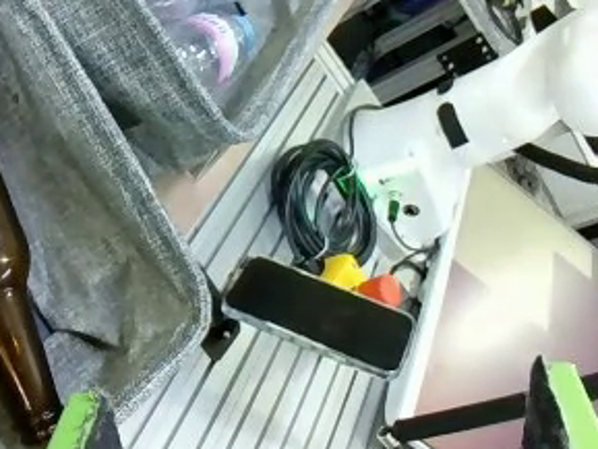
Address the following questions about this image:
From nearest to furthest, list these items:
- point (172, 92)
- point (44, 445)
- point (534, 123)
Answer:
point (44, 445)
point (172, 92)
point (534, 123)

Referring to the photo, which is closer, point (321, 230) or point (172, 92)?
point (172, 92)

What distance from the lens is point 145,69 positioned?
40.5cm

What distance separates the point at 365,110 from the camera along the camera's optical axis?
1.018 m

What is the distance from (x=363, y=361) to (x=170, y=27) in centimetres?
30.8

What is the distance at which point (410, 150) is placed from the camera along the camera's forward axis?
92.9cm

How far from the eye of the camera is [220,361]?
27.40 inches

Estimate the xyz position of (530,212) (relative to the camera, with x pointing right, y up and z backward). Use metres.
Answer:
(0.376, 0.018, -1.177)

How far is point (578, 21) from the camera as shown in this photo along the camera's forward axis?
2.577 feet

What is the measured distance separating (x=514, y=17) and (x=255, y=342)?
4.671 ft

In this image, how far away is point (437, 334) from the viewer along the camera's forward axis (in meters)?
0.889

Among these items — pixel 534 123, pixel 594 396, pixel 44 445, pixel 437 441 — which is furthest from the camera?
pixel 534 123

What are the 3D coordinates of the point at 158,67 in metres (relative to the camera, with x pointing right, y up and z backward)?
(-0.077, 0.087, -0.403)

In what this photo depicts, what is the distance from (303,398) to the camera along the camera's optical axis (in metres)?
0.778

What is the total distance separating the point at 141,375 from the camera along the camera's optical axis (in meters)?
0.367

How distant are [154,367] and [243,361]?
36.0 cm

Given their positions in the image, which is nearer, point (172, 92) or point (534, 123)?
point (172, 92)

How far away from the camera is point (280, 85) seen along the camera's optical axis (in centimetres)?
51.3

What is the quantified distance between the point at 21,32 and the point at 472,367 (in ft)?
2.332

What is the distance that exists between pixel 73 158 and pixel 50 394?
12.2 centimetres

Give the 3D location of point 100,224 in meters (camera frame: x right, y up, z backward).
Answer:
(-0.105, 0.000, -0.389)

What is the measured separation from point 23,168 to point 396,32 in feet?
6.836
